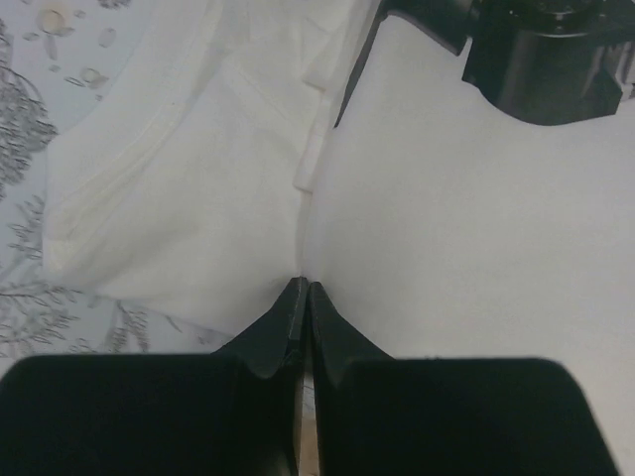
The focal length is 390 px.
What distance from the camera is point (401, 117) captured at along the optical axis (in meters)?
0.15

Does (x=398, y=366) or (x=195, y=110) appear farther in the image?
(x=195, y=110)

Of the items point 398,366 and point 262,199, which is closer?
point 398,366

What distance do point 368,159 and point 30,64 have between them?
139 millimetres

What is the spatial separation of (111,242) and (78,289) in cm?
2.5

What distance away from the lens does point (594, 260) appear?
0.506 ft

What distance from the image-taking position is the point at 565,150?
0.499 feet

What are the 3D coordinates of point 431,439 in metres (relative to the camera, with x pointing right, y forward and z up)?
(0.009, 0.029, -0.015)

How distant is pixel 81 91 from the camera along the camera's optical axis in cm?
15.3

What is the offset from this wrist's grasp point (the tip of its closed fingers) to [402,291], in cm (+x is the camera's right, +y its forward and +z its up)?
(3.9, 0.7, -0.2)

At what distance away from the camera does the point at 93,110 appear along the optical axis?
6.04 inches

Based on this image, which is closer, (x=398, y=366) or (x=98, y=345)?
(x=398, y=366)

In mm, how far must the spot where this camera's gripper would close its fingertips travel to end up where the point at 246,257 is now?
28

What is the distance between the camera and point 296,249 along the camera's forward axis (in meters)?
0.16

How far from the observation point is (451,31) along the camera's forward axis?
0.485 ft

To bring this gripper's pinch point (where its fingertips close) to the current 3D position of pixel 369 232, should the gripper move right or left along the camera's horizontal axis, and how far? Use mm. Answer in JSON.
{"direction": "right", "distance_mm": 25}

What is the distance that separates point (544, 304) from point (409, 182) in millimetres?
74

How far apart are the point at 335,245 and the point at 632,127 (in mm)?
124

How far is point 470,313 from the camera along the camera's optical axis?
0.16 meters

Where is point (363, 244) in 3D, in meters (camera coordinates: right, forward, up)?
(0.022, 0.156, -0.001)

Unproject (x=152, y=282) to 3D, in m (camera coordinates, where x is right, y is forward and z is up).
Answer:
(-0.064, 0.157, -0.016)

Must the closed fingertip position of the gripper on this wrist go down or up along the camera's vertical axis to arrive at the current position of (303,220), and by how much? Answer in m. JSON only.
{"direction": "up", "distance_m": 0.026}

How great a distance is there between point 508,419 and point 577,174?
15.8 centimetres

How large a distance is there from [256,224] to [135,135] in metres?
0.06

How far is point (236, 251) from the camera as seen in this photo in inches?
6.21
